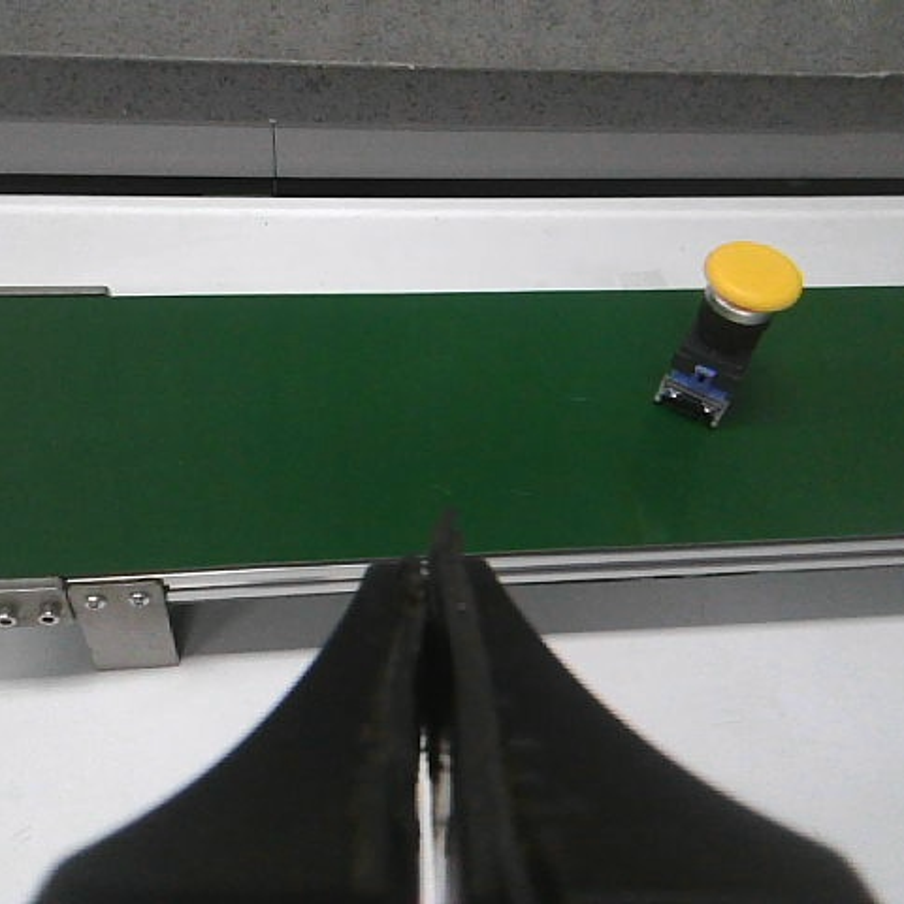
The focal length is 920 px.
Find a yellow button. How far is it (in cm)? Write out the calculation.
Pixel: (756, 277)
Edge pixels: (707, 261), (800, 292)
Size in pixels = sqrt((800 - 707)^2 + (292 - 261)^2) = 98 px
True size: about 3.8 cm
Depth = focal length * true size / size in pixels = 920 * 3.8 / 98 = 35.7 cm
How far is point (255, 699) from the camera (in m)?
0.38
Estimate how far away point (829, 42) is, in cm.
60.1
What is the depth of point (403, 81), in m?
0.54
